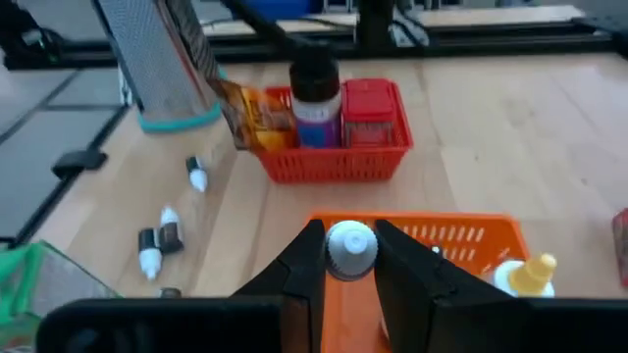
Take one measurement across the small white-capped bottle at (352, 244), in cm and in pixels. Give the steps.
Actual size ≈ 1.7 cm
Edge pixels: (352, 221), (352, 280)
Apparent size = 280 - 221 = 59 px
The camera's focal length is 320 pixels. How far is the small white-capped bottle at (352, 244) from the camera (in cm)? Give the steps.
Distance from the camera = focal length · actual size / apparent size = 320 · 1.7 / 59 = 9.2 cm
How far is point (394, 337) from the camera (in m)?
0.079
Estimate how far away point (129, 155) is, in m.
0.392
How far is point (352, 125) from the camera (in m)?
0.288
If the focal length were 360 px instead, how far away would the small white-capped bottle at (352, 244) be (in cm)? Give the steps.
Distance from the camera = focal length · actual size / apparent size = 360 · 1.7 / 59 = 10.4 cm
